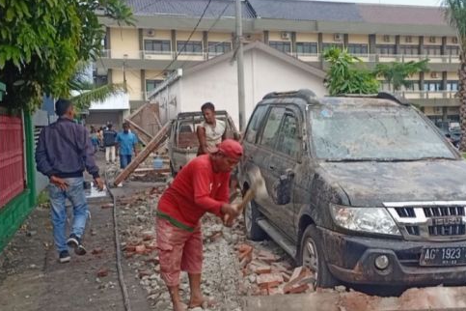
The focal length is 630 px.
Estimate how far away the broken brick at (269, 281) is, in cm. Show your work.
Opposite edges: (256, 281), (283, 279)
Actual size ≈ 24.7 cm
Size in the image = √((283 - 256)² + (281 - 279)²) = 27 px
Depth = focal length · actual size / size in the image = 630 · 24.7 / 27 = 576.3 cm
